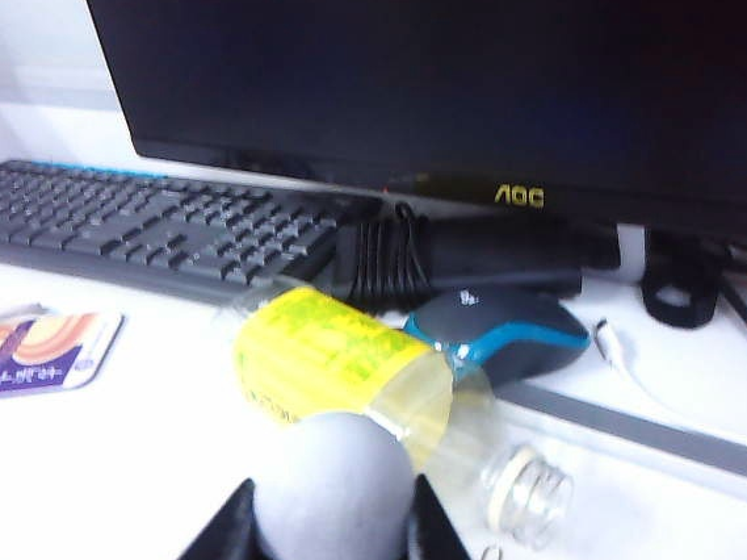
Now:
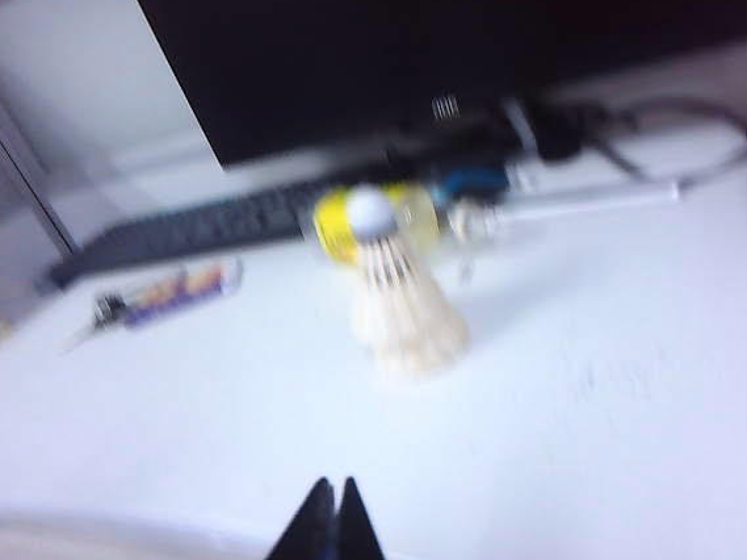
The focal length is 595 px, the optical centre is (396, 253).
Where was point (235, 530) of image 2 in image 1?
out of view
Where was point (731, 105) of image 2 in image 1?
out of view
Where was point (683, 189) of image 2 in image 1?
out of view
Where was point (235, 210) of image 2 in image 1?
[151, 210]
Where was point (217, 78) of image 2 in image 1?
[144, 15]
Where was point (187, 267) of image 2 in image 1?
[50, 287]
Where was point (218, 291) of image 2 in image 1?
[61, 374]
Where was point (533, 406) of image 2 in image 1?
out of view
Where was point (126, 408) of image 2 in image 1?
out of view
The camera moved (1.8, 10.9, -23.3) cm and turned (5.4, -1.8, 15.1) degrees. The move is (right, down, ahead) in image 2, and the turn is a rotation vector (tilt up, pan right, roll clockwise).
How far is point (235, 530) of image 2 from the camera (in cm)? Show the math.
Match in image 1: out of view, so can't triangulate
Depth ≈ 30.0 cm
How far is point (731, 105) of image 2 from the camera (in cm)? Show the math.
Match in image 1: out of view, so can't triangulate
Depth ≈ 51.7 cm
